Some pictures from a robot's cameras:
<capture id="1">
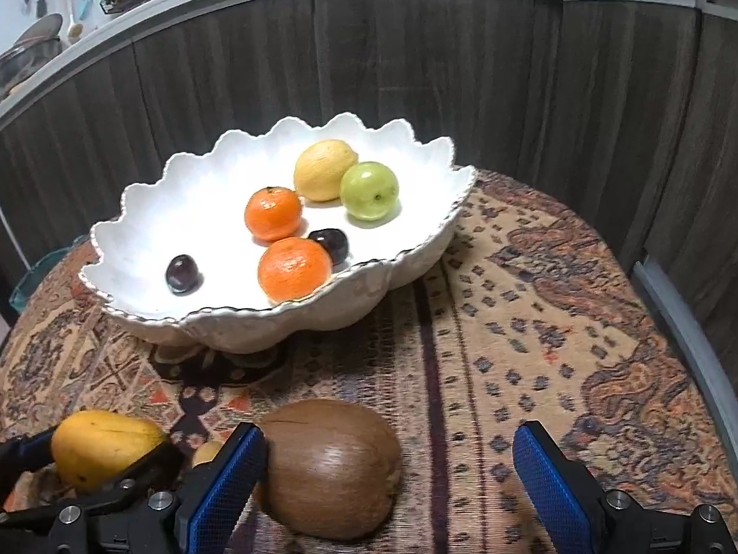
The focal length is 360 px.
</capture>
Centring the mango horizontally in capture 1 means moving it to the right.
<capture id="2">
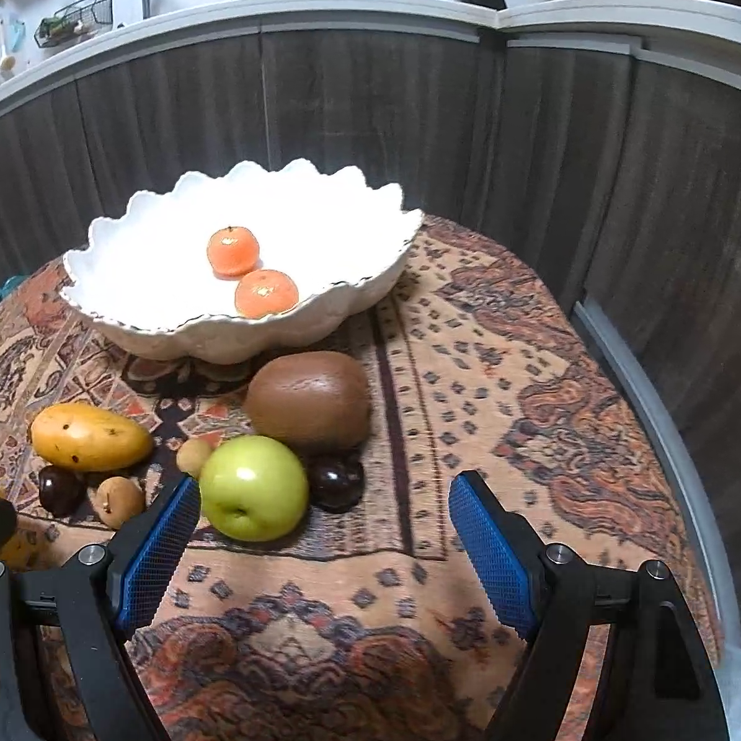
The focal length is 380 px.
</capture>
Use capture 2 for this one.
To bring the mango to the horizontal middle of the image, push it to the right.
